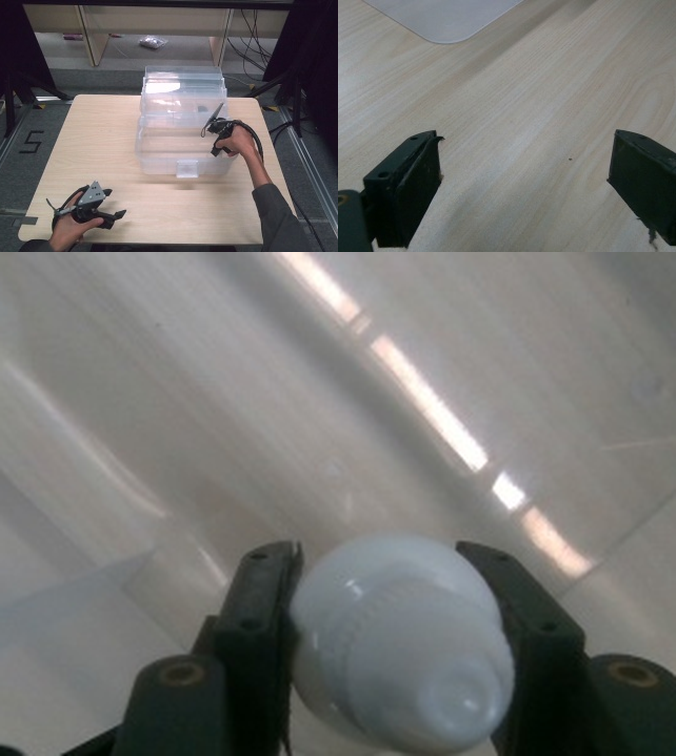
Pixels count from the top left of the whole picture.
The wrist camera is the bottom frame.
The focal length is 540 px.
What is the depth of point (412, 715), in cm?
6.6
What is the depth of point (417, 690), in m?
0.066
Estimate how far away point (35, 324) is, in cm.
14.8
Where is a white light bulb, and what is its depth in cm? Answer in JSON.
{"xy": [399, 651], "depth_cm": 6.8}
